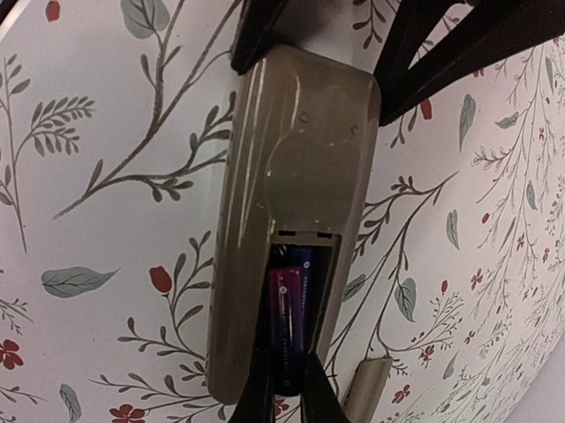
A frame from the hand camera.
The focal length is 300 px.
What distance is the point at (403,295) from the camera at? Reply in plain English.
The depth is 14 cm.
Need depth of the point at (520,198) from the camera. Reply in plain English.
Looks like 17 cm.
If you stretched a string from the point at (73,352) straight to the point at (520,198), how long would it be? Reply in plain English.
approx 27 cm
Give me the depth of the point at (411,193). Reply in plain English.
Its depth is about 13 cm.
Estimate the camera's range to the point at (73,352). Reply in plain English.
9 cm.
